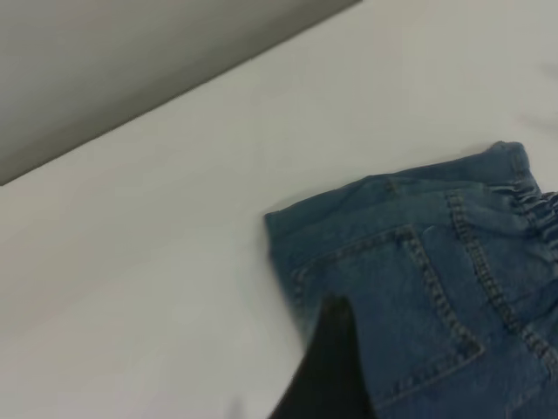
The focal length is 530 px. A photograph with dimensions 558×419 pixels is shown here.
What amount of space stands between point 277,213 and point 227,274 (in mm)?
71

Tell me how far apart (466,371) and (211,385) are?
205 millimetres

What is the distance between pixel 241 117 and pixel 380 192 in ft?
0.550

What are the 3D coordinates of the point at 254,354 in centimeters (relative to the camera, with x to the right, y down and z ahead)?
(-2.6, 11.7, 45.1)

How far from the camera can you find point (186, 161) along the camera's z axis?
20.86 inches

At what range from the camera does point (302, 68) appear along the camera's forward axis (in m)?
0.586

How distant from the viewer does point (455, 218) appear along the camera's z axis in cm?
48.0

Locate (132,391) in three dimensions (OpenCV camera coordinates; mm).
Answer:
(-124, 143, 438)

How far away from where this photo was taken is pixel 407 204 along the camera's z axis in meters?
0.487

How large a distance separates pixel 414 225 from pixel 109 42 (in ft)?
1.128

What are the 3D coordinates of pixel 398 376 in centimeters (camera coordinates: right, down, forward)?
(9.0, 12.7, 42.5)

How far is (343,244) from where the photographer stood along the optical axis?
1.536 ft

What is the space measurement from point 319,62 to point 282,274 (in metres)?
0.257

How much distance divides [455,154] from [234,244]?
0.791 feet

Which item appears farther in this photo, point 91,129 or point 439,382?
point 91,129

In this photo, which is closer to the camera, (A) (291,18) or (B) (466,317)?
(B) (466,317)

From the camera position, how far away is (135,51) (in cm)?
56.3

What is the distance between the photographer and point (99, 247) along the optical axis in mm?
488

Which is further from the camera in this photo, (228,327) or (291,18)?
(291,18)

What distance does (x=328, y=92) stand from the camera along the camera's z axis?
57.3 cm

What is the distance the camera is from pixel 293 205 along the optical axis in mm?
491
